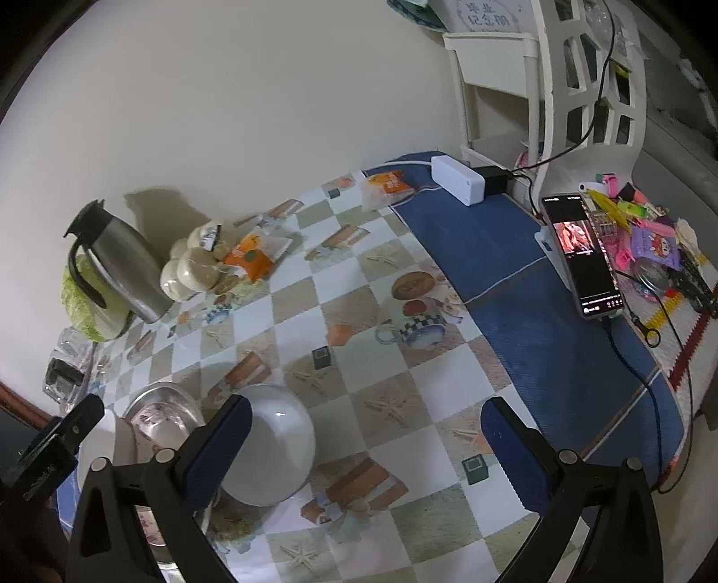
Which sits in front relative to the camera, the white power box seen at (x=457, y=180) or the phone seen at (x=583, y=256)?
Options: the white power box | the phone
the phone
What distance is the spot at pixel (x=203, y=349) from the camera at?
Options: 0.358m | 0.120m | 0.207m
0.358m
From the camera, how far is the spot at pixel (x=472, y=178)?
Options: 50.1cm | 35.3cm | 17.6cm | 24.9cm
35.3cm
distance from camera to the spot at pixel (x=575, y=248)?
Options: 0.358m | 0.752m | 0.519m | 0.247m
0.247m
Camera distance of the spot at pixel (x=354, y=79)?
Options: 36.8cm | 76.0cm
36.8cm
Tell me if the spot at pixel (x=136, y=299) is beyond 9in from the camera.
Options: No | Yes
Yes
